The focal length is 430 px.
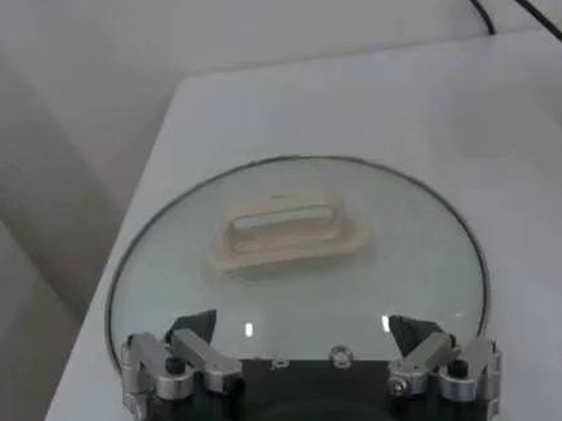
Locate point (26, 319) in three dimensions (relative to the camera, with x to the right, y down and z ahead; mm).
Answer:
(-391, 168, 652)

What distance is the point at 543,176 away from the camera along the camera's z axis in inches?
14.74

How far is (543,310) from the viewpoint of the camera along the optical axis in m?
0.275

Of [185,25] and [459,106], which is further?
[185,25]

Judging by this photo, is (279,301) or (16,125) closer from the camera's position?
(279,301)

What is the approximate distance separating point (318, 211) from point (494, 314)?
134 millimetres

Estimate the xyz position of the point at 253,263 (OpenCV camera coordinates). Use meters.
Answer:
(-0.019, 0.038, 0.301)

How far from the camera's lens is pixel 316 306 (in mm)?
297

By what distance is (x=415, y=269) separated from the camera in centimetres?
31.2

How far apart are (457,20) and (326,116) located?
10.86 inches

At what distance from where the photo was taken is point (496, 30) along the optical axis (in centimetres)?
62.2

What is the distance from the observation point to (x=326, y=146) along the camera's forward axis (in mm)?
453

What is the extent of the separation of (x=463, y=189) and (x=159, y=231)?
0.882ft

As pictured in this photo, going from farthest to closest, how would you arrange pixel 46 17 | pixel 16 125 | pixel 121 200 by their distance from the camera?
pixel 121 200
pixel 16 125
pixel 46 17

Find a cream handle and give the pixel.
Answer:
(288,231)

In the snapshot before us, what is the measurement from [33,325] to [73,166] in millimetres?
269

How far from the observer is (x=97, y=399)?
259mm

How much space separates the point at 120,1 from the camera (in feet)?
1.896
